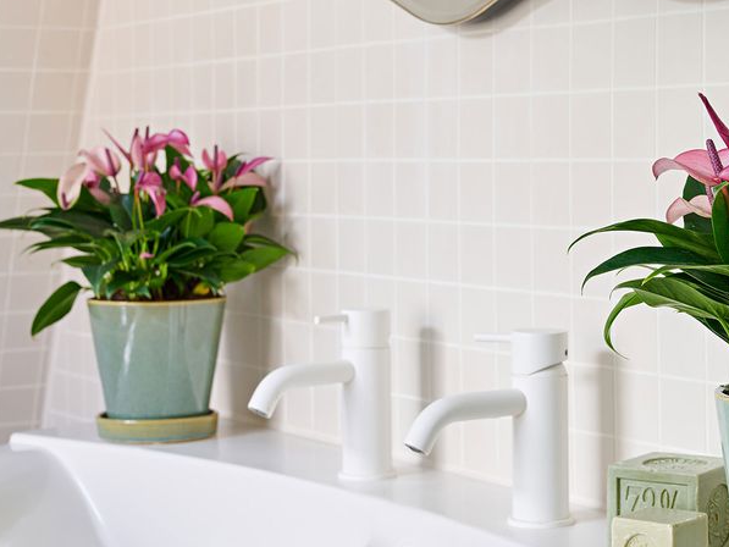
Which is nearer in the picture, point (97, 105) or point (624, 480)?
point (624, 480)

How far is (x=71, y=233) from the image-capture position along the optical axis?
1.73 metres

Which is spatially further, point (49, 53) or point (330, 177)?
point (49, 53)

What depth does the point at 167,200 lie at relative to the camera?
1.69 metres

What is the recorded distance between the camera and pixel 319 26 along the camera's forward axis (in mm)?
1692

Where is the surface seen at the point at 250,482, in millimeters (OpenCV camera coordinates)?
(-117, 218, 1545)

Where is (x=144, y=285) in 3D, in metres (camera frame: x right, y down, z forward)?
(-0.25, 0.01, 1.71)

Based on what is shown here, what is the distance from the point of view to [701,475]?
109 cm

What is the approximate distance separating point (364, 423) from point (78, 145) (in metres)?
0.94

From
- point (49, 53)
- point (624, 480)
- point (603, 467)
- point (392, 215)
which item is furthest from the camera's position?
point (49, 53)

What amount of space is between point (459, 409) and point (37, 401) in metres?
1.23

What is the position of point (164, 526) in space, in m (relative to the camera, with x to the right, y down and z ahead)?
(-0.21, 0.27, 1.62)

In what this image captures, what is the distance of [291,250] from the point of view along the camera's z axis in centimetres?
176

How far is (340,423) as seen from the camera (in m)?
1.70

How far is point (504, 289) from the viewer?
1.44 metres

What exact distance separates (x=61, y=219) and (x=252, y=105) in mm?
284

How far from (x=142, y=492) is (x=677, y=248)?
88 centimetres

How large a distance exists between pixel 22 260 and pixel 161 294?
57 centimetres

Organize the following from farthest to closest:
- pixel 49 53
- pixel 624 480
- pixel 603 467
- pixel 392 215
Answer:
pixel 49 53
pixel 392 215
pixel 603 467
pixel 624 480

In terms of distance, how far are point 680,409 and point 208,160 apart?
0.76 meters

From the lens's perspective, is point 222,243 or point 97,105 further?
point 97,105

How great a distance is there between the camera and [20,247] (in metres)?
2.22

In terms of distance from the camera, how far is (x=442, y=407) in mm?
1231
